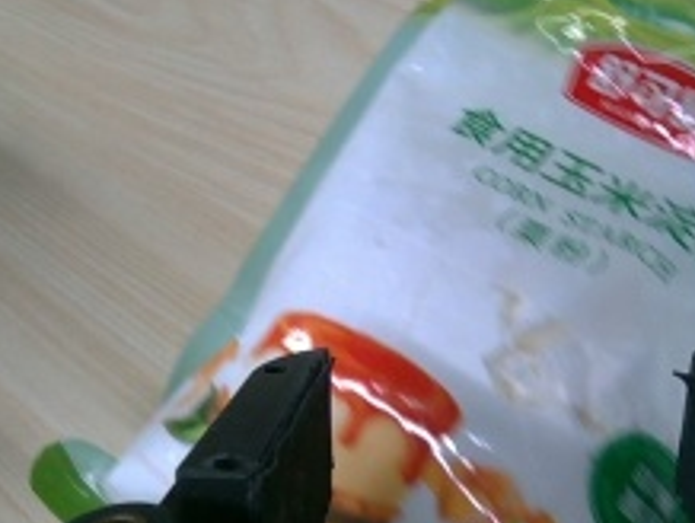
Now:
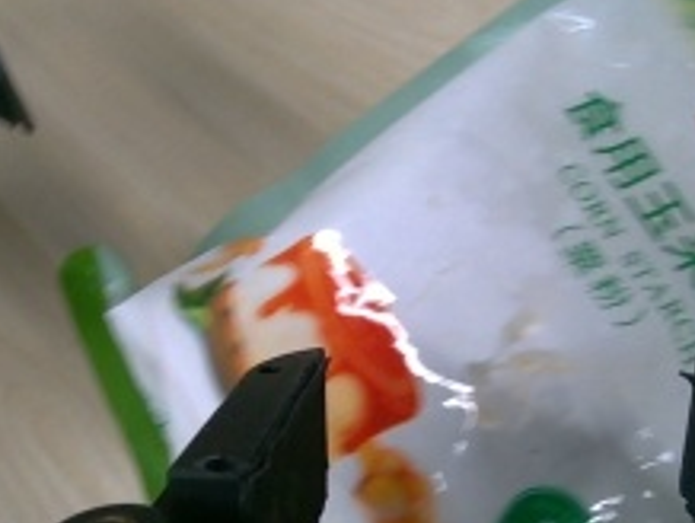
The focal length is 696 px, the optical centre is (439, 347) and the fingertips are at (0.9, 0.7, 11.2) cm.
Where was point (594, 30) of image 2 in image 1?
[442, 63]
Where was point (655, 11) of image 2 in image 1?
[484, 32]
